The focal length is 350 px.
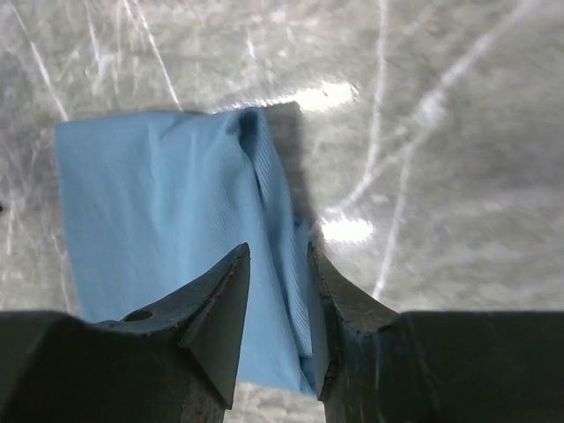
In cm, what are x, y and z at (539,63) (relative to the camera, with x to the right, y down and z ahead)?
(11.4, -6.6, 15.5)

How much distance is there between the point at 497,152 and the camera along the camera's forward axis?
0.172 m

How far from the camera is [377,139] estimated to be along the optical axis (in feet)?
0.628

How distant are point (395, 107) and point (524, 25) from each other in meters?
0.064

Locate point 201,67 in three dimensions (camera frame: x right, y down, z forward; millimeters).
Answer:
(-55, -89, 216)

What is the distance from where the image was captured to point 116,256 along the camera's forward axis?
286 mm

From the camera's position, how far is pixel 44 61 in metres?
0.262

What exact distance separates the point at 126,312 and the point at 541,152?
319 mm

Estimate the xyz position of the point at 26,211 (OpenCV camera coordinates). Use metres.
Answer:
(-0.253, 0.002, 0.331)

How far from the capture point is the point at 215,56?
0.691 ft

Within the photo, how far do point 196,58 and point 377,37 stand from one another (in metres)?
0.111

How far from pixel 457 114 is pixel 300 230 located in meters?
0.109

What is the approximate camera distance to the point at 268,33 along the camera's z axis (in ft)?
0.638

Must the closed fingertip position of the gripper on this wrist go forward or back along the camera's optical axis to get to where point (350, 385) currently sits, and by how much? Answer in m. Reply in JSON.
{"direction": "back", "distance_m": 0.094}

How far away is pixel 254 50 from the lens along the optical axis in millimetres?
201

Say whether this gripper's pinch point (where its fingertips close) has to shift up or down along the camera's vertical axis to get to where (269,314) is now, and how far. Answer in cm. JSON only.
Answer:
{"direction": "down", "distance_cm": 4.8}

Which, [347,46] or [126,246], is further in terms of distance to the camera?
[126,246]

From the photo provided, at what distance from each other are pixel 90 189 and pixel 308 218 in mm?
179

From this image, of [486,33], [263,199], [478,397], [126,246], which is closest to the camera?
[478,397]

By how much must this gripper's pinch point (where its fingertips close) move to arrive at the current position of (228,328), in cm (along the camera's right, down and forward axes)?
(-1.1, 1.4, -5.4)

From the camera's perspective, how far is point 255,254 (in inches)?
8.35

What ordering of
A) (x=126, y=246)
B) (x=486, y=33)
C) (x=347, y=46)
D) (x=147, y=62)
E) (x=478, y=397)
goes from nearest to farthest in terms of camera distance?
1. (x=478, y=397)
2. (x=486, y=33)
3. (x=347, y=46)
4. (x=147, y=62)
5. (x=126, y=246)

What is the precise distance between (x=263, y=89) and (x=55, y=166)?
20.8 cm

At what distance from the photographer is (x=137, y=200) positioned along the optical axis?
260 mm

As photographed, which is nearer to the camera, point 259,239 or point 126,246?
point 259,239

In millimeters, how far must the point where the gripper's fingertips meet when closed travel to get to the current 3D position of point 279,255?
66

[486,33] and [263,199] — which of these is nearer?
[486,33]
